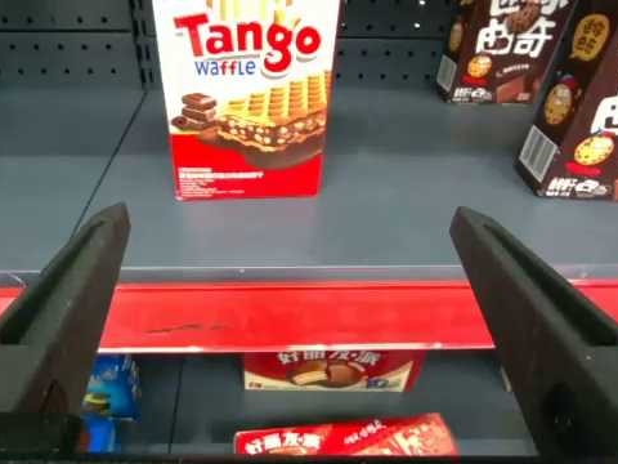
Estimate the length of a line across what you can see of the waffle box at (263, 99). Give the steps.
Actual size ~ 9.7 cm
Opposite edges: (165, 99), (330, 99)
Apparent size = 330 - 165 = 165 px
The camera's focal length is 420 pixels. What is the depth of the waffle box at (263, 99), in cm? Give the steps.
Depth = focal length * actual size / apparent size = 420 * 9.7 / 165 = 24.7 cm
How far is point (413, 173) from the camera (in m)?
0.325
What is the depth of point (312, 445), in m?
0.471
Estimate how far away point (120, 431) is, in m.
0.590
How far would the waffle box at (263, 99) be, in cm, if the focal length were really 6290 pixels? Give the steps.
Depth = focal length * actual size / apparent size = 6290 * 9.7 / 165 = 369.8 cm
